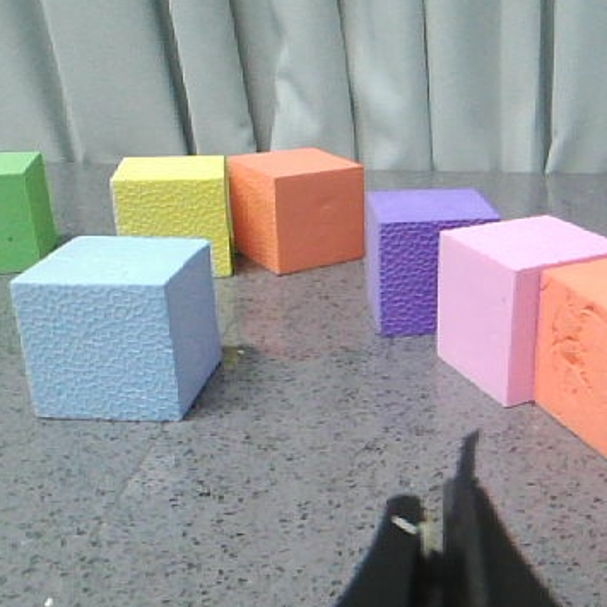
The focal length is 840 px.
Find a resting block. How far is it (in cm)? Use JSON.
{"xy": [491, 267], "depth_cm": 34.3}
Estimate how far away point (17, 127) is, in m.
0.769
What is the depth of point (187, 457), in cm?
31.8
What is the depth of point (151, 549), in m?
0.267
